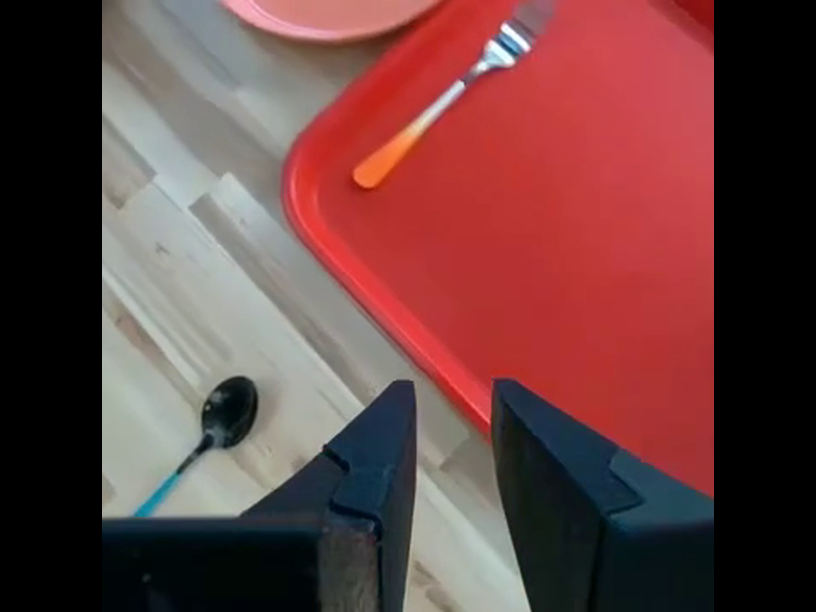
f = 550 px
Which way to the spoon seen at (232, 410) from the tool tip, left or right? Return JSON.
{"estimate": "left"}
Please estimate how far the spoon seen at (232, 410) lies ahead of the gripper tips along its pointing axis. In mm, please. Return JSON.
{"estimate_mm": 245}
